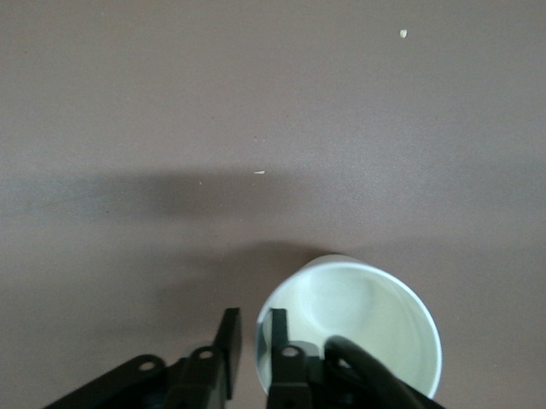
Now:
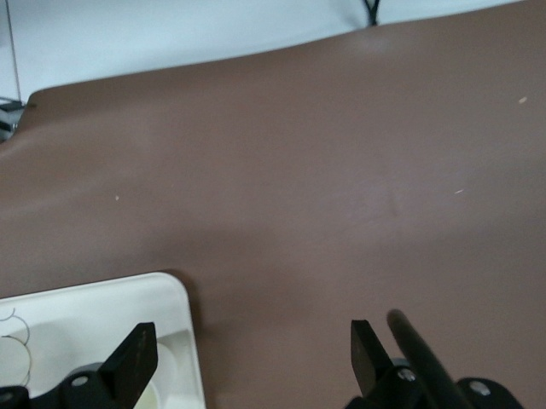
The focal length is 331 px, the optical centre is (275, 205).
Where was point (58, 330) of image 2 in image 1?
out of view
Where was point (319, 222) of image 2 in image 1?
[13, 183]
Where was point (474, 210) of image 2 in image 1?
[272, 210]
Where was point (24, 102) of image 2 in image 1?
out of view
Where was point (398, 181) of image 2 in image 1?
[155, 138]
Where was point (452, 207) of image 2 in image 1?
[236, 198]
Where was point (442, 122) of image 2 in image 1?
[250, 47]
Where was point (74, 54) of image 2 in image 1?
out of view
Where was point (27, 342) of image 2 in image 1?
out of view
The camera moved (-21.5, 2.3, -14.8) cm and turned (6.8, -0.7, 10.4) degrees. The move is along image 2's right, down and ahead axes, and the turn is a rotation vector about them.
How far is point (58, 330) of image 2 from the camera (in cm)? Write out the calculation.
In image 1: out of view, so can't triangulate
Depth ≈ 35.9 cm
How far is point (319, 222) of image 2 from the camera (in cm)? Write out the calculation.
In image 1: (13, 183)
Lens distortion: small
Without the rotation = (13, 183) rotated by (-6.8, 0.7, -10.4) degrees = (21, 269)
Disparity in x = 21 - 319 = -298 px
Pixels from centre = 21 - 275 = -254 px
Depth = (focal length · move right - pixels from centre · move ahead) / disparity = (331 · (-21.5) - (-254) · (-14.8)) / (-298) = (-7116.5 - 3759.2) / (-298) = -10875.7 / (-298) = 36.5 cm
